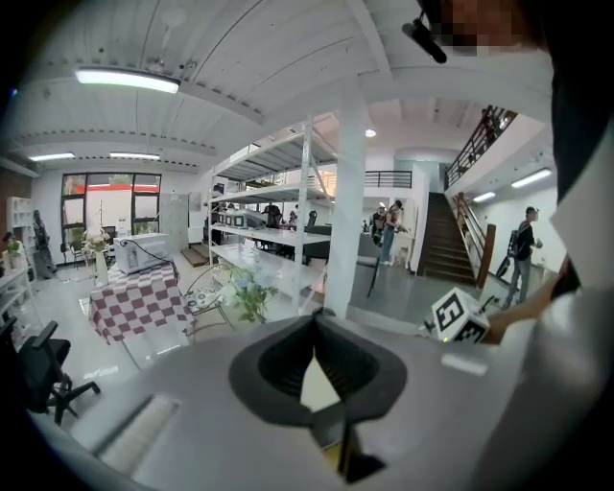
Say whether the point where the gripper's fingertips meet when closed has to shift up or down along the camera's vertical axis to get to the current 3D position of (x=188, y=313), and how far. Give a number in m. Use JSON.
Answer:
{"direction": "down", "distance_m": 0.430}

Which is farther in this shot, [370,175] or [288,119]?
[370,175]

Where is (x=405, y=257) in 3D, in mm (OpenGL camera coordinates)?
(2341, -302, -3159)

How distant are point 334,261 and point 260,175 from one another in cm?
178.9

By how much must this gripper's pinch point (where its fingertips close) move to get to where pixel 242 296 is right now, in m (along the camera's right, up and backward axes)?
(-0.203, -0.096, -0.273)

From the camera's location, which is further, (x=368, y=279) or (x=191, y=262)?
(x=191, y=262)

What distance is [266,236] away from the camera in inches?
49.51

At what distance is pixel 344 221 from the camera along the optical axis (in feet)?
4.28

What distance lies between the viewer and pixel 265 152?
1282mm

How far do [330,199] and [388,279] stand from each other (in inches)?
72.51

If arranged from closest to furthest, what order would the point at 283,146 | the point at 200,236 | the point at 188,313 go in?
1. the point at 188,313
2. the point at 283,146
3. the point at 200,236

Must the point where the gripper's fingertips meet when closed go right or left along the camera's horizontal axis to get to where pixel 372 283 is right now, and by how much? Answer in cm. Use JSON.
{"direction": "right", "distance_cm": 81.5}

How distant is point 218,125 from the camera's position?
1.94m

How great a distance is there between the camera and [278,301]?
1.75 meters

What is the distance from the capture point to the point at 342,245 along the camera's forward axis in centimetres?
134.0

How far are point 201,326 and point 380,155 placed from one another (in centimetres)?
851.4

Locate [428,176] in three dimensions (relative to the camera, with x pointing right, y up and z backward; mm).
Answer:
(2497, 1440, -2369)

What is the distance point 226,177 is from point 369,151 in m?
6.98

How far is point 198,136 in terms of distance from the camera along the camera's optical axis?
7.109ft

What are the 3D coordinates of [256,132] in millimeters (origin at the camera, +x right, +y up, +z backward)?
(-934, 1988, -2090)

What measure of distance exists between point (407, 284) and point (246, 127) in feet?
13.19

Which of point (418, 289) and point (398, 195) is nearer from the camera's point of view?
point (418, 289)

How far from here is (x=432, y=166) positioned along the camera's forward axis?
16.830 ft

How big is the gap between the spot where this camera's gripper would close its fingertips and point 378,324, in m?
1.66

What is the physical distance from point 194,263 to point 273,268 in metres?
2.65

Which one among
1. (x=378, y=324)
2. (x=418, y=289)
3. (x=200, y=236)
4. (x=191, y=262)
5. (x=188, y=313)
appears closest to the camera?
(x=188, y=313)

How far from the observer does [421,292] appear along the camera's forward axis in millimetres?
1818
